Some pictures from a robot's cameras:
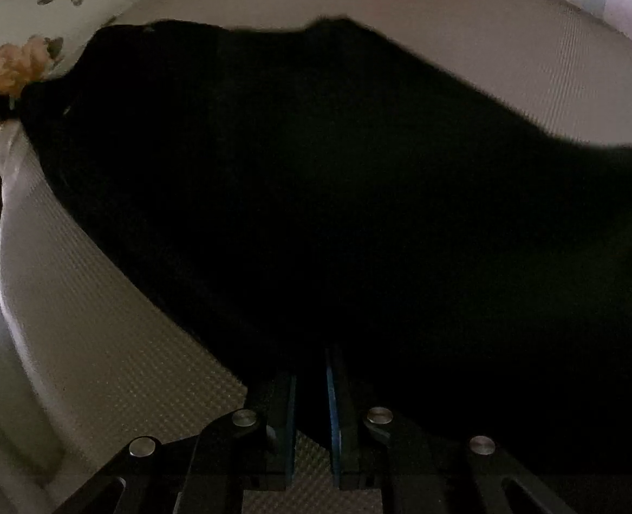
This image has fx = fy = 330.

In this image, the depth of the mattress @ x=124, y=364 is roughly 135 mm.
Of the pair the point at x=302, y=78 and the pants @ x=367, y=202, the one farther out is the point at x=302, y=78.
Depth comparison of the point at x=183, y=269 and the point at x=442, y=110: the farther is the point at x=442, y=110.
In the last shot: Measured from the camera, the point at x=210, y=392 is 124 mm away.
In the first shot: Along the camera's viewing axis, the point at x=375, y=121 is 160 mm out.
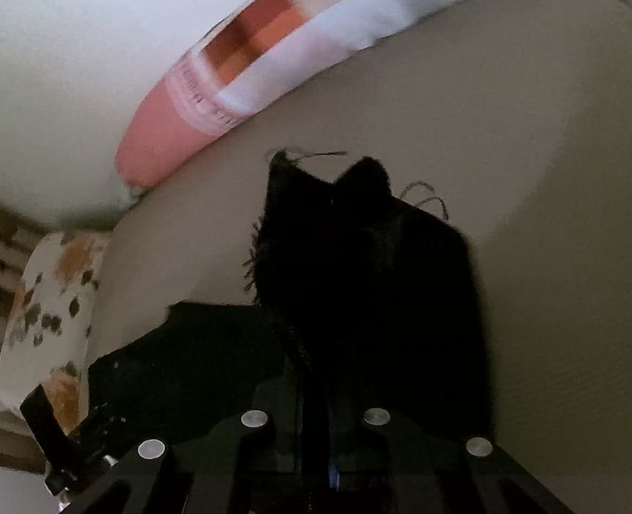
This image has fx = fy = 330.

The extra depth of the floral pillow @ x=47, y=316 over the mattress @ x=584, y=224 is 529 mm.
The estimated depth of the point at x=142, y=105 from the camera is 561 mm.
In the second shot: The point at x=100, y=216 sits 945 mm from the camera.
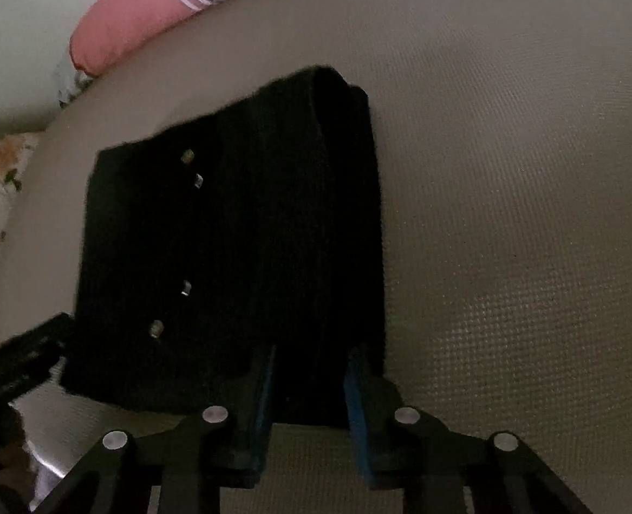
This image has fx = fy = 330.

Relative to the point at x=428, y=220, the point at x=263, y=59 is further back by 114 mm.
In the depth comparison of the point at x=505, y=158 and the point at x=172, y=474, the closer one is the point at x=172, y=474.
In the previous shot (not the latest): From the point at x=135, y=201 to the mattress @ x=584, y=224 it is 878 mm.
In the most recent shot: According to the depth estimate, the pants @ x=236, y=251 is 153 mm from the camera.
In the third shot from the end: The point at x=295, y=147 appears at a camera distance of 156 mm.
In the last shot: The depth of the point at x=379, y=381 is 94 mm.
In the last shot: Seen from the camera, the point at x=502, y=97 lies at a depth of 171 mm.
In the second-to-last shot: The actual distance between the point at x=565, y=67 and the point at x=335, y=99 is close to 285 mm.
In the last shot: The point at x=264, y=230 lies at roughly 147 mm from the camera.
